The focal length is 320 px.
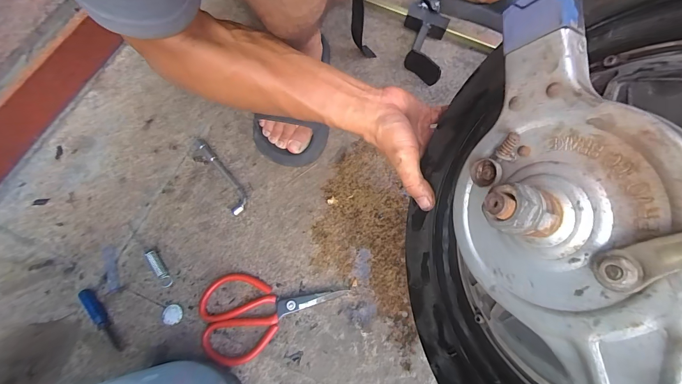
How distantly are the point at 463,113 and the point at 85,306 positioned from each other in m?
0.506

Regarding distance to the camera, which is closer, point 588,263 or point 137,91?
point 588,263

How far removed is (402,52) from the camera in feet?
1.881

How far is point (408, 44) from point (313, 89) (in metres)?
0.348

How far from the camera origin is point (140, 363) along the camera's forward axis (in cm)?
39.2

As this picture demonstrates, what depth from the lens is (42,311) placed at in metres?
0.411

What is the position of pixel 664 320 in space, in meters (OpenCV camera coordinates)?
(0.128, 0.051, 0.125)

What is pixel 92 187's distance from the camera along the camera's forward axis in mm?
472

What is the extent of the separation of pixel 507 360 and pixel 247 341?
30.9 centimetres

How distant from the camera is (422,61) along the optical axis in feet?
1.714

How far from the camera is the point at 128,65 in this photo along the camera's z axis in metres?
0.543

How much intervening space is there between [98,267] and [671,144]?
56.6cm

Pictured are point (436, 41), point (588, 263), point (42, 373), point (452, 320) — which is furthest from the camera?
point (436, 41)

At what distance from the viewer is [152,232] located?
1.485 feet

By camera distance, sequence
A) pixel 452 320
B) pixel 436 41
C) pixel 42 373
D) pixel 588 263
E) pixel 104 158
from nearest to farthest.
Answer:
pixel 588 263 < pixel 452 320 < pixel 42 373 < pixel 104 158 < pixel 436 41

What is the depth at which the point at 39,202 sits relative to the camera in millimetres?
458

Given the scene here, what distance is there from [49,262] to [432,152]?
1.715ft

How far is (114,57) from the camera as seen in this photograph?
0.547 m

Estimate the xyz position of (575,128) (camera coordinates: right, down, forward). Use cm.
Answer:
(11.5, -3.1, 15.5)

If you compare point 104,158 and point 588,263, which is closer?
point 588,263

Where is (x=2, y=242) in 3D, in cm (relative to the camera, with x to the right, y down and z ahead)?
(-46.6, 7.0, 43.5)

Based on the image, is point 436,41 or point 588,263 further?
point 436,41

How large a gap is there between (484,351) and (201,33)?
364 mm
